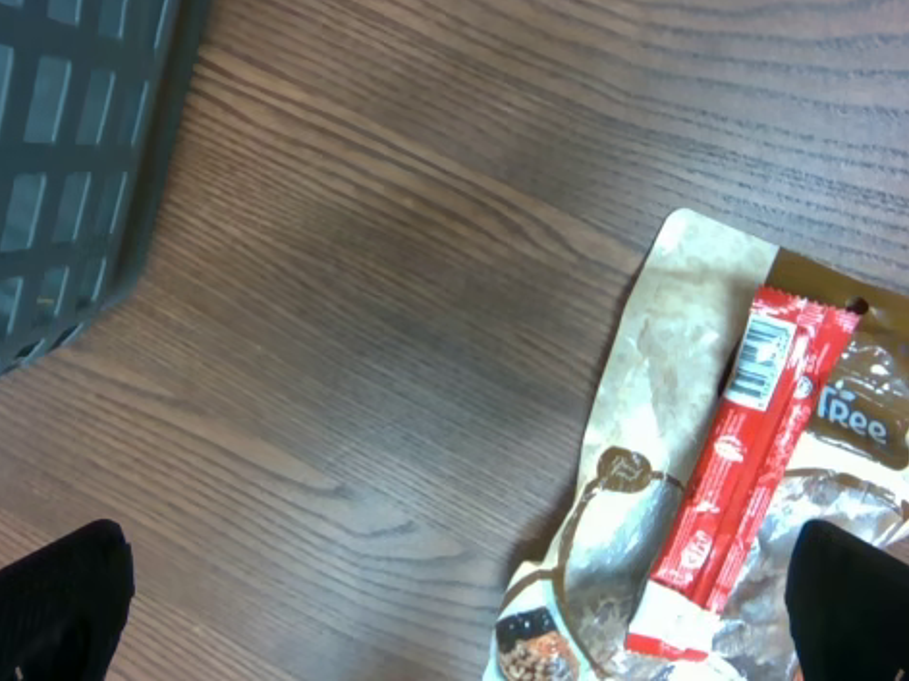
The gap from the gripper tips to the red stick pack is around 17 cm.
